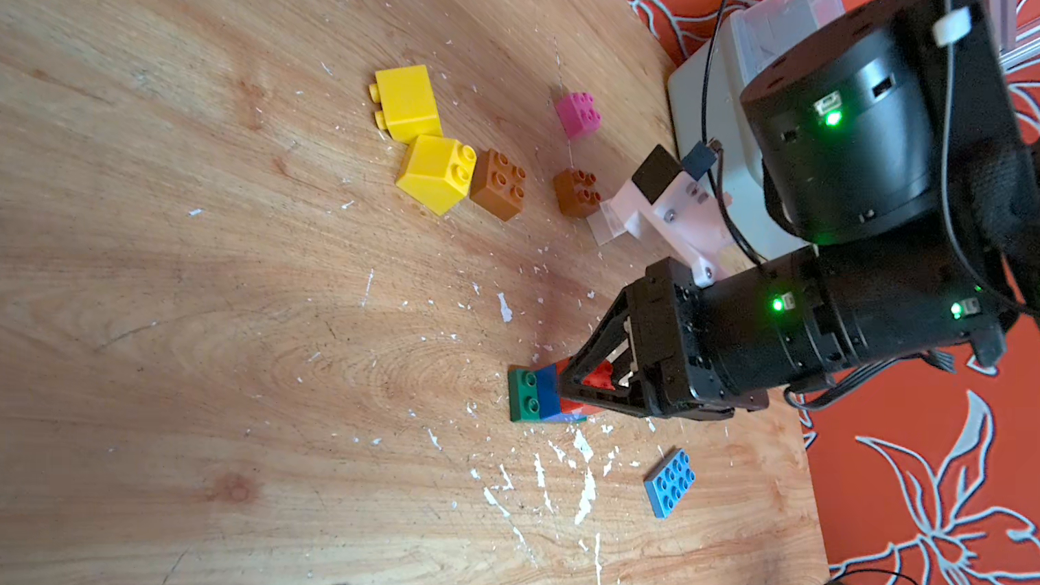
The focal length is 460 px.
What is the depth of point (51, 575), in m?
0.14
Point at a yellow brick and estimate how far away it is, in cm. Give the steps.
Location: (436, 171)
Edge pixels: (403, 161), (469, 185)
Apparent span = √((469 - 403)² + (185 - 161)²) = 70 px
Physical span ≈ 4.0 cm
Distance from the camera = focal length × physical span / apparent span = 460 × 4.0 / 70 = 26.3 cm
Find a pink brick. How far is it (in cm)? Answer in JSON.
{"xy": [579, 113], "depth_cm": 41.6}
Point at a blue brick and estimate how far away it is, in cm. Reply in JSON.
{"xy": [670, 480], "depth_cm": 40.1}
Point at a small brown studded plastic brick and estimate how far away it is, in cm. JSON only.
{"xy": [574, 182], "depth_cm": 38.5}
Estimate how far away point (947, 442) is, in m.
0.67
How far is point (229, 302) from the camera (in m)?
0.20
